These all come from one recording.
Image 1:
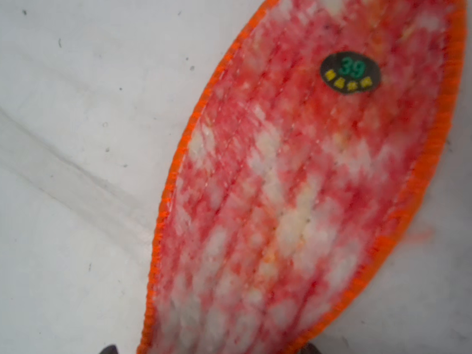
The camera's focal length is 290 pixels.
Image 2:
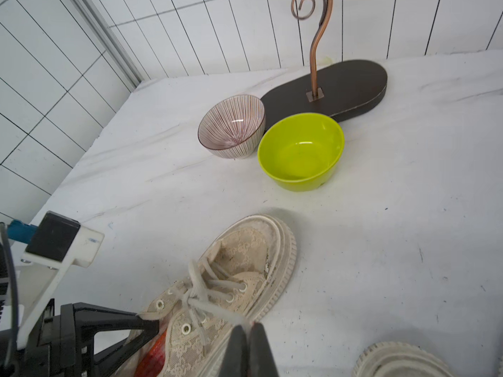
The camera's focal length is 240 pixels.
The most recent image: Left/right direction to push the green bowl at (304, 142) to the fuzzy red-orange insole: left.
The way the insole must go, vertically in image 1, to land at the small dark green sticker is up.
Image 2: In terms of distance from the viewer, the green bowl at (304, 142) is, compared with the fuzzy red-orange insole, farther.
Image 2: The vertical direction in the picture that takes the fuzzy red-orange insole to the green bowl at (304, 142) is up.
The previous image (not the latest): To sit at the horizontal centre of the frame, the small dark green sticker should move left.
